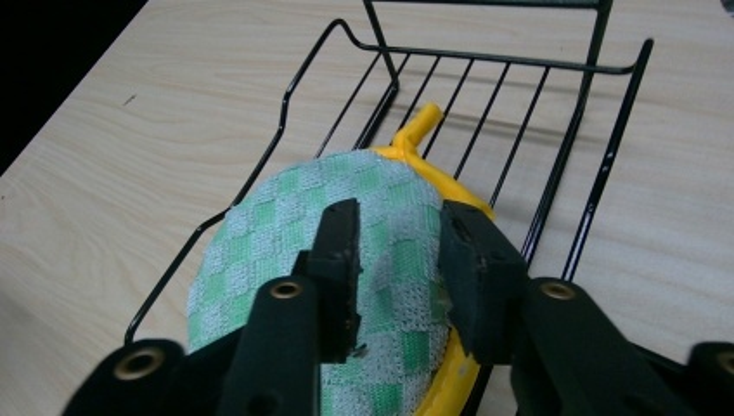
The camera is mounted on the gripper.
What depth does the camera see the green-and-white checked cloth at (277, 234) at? Depth: 0.136 m.
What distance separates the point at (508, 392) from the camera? The depth is 0.147 m.
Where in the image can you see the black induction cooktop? I can't spot any black induction cooktop.
